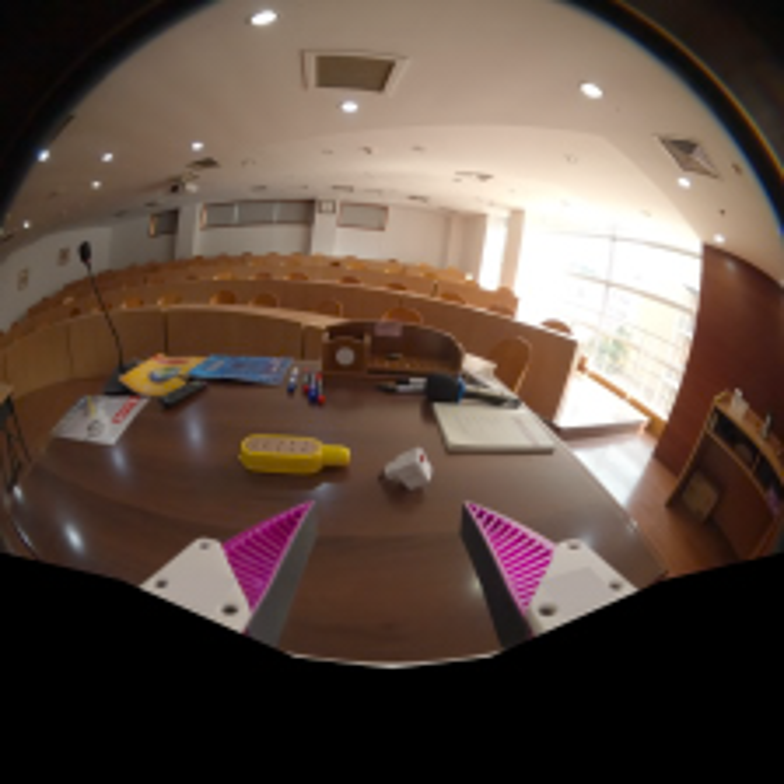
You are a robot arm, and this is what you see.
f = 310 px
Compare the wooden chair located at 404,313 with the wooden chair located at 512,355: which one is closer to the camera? the wooden chair located at 512,355
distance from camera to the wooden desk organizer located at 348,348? ~32.2 inches
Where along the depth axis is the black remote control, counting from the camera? ~24.2 inches
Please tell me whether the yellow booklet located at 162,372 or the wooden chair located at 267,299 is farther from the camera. the wooden chair
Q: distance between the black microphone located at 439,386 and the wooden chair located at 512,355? ~66.5 inches
